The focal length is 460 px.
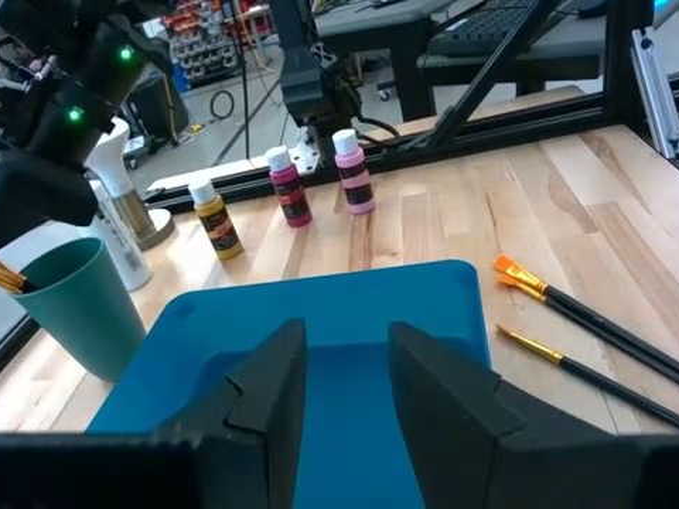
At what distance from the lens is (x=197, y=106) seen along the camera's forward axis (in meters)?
4.917

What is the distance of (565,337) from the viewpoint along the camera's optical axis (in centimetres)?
34.0

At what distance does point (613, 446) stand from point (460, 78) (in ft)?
2.833

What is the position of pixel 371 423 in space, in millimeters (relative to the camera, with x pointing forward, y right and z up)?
(317, 21, -117)

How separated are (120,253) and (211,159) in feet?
10.673

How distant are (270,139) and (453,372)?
3.594 metres

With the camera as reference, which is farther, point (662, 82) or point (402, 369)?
point (662, 82)

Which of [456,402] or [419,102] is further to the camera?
[419,102]

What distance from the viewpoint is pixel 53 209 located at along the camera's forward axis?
0.279m

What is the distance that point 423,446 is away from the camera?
0.084 metres

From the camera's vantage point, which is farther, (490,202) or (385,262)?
(490,202)

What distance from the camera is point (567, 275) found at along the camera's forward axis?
391 millimetres

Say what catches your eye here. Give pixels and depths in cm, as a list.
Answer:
- teal cup (86, 323): 36.9 cm

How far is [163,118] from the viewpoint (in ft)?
13.301

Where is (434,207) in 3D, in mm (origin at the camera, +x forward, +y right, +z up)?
(538, 109, 55)

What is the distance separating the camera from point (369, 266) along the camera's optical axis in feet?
1.554

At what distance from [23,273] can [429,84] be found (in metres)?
0.749

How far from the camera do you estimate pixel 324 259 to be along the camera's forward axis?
506 millimetres
